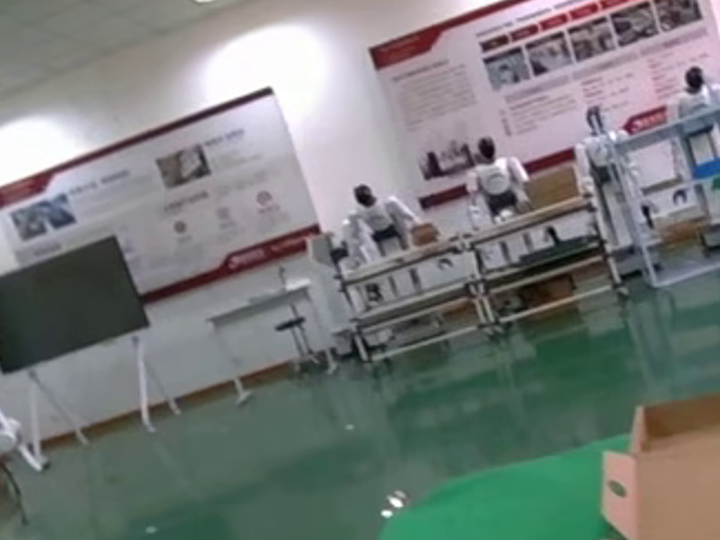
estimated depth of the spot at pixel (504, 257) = 715 centimetres
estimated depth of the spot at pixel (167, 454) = 643 centimetres
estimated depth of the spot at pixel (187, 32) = 851 centimetres
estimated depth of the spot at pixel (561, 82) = 808 centimetres
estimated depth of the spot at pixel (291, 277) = 845 centimetres
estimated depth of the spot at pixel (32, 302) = 740 centimetres
